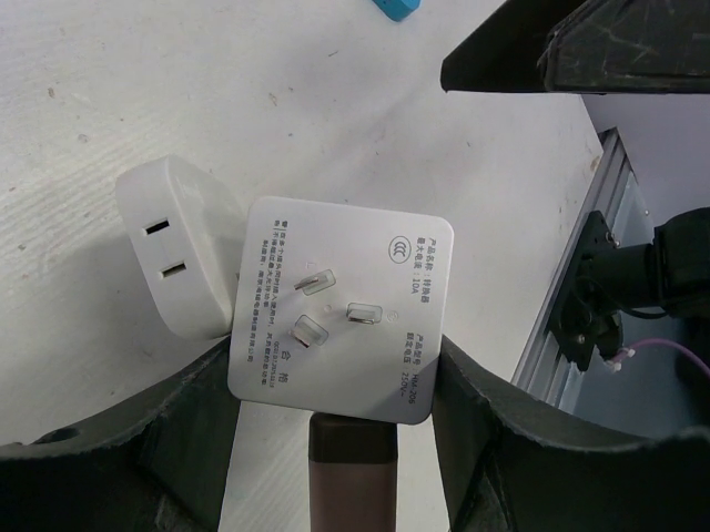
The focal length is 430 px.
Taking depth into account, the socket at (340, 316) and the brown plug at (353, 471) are 45mm apart.
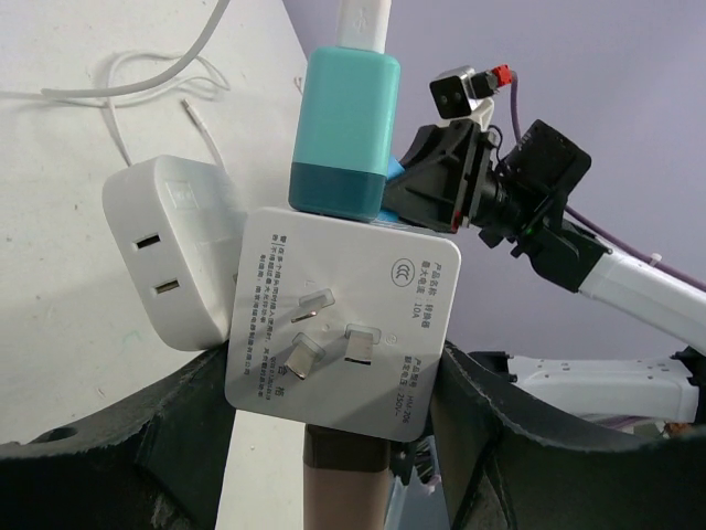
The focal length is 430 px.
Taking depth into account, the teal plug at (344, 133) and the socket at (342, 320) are 51mm apart.
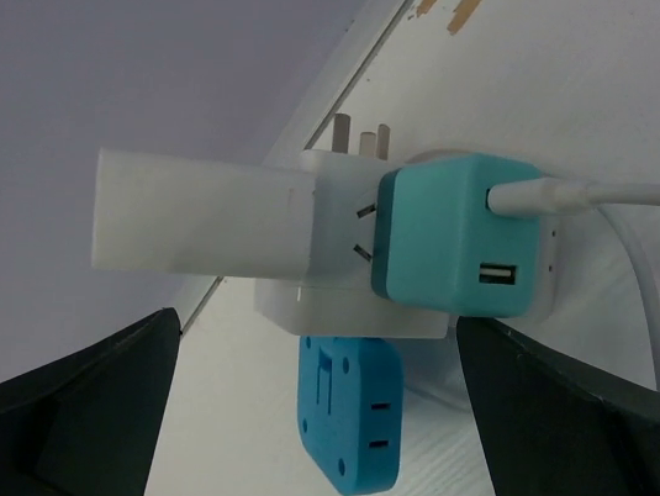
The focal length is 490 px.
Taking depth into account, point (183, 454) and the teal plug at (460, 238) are 261mm apart.
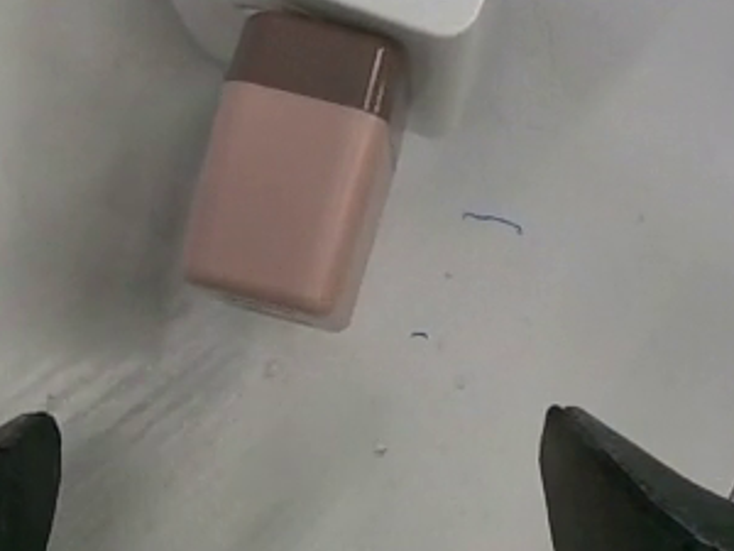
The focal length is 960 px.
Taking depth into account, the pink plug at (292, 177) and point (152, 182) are 62mm apart.
